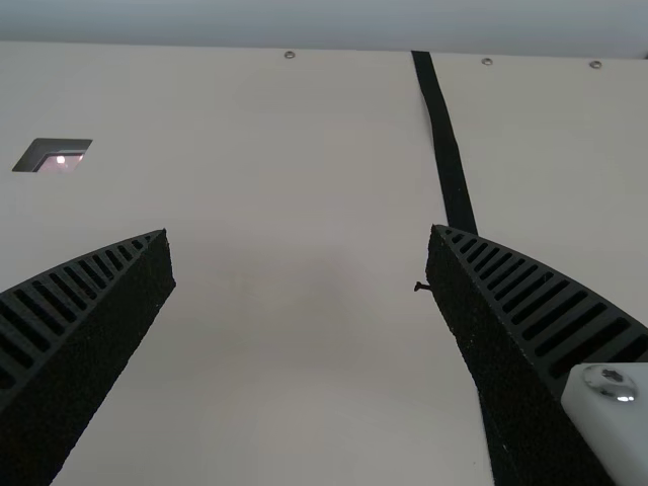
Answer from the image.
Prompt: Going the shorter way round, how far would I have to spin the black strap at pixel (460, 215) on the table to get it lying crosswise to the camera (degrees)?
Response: ~88°

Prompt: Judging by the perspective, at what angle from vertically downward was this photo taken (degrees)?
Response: ~37°

